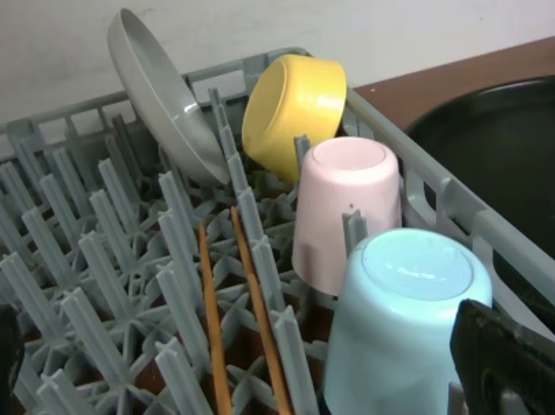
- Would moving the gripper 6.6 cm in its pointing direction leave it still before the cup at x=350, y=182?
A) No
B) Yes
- B
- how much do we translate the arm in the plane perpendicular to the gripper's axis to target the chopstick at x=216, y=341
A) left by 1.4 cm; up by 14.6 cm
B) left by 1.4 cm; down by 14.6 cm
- B
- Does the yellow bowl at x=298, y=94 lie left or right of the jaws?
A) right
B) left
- A
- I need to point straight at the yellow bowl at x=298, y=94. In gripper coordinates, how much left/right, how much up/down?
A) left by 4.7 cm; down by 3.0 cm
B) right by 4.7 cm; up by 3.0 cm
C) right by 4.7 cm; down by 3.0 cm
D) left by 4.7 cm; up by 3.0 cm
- C
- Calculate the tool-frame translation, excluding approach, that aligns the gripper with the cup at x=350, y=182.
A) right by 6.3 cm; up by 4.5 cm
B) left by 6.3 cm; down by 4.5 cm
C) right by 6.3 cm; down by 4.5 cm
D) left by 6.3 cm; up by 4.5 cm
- C
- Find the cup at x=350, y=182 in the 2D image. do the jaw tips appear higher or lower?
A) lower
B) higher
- A
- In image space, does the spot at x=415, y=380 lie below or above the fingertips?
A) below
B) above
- A
